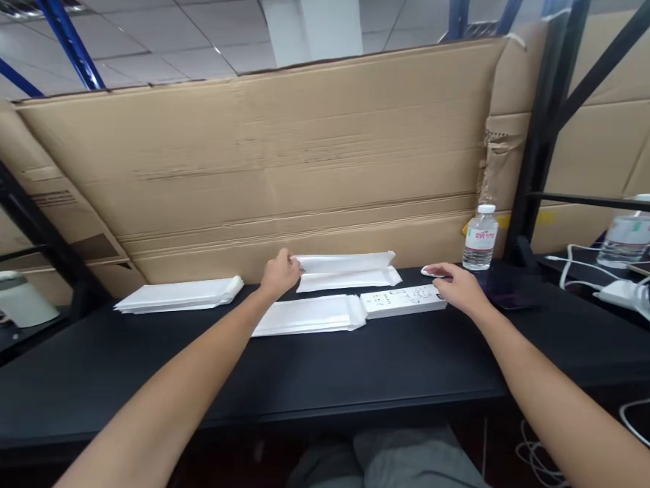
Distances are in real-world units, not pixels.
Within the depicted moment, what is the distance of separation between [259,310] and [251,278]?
0.286 meters

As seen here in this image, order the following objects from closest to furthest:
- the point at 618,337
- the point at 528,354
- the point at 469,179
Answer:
the point at 528,354 < the point at 618,337 < the point at 469,179

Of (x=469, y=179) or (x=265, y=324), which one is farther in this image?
(x=469, y=179)

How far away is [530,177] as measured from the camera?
49.0 centimetres

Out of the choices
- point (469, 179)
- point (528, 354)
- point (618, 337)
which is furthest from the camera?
point (469, 179)

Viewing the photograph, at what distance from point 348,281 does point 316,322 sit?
17.7cm

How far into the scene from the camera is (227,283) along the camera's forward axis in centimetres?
60.4

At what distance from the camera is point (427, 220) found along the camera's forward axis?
57.5 centimetres

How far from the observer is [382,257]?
0.561 m

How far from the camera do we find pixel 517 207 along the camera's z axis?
1.740 feet

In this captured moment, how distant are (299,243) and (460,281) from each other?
39.0 cm

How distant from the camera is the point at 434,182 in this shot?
543mm

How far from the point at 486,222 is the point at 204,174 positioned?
0.663 metres

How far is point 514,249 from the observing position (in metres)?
0.578

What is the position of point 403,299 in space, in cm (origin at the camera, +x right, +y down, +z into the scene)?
(15.3, 14.1, 43.6)

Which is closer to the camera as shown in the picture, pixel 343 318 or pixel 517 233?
pixel 343 318

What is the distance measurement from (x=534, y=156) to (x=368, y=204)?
0.380 m

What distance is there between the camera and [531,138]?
1.484ft

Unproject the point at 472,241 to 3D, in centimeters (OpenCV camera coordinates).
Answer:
(35.8, -0.6, 52.9)

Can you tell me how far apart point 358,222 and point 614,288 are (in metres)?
0.525

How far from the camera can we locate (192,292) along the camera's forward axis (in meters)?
0.575

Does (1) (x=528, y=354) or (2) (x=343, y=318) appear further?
(2) (x=343, y=318)

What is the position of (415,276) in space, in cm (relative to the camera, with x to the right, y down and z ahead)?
(23.2, 11.0, 56.9)
